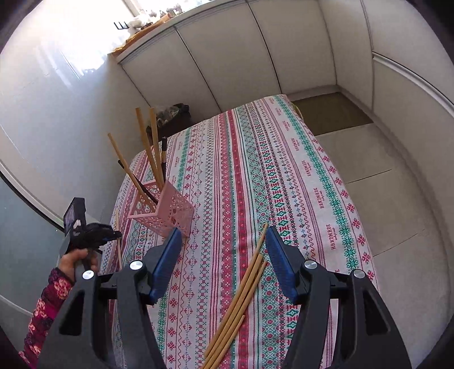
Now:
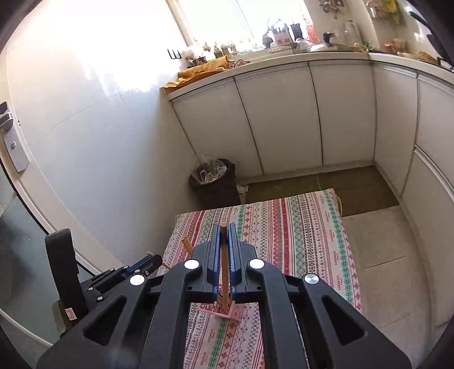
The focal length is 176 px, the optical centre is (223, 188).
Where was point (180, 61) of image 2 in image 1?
[128, 31]
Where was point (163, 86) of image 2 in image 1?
[111, 52]
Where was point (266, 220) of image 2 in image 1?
[213, 129]
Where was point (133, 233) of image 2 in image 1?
[89, 182]
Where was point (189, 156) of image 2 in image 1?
[145, 110]
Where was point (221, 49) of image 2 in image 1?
[167, 11]
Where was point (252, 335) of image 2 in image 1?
[204, 252]
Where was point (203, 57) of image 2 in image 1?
[150, 23]
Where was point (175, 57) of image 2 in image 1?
[122, 28]
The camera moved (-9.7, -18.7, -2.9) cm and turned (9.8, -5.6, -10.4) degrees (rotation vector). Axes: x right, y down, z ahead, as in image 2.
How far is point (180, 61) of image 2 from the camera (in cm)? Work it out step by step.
Same point in image 1: (128, 31)
Lens distortion: too large to triangulate
Estimated depth ≈ 105.4 cm
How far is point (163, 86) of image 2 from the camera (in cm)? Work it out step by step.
Same point in image 1: (111, 52)
Lens distortion: too large to triangulate
Estimated depth ≈ 84.8 cm
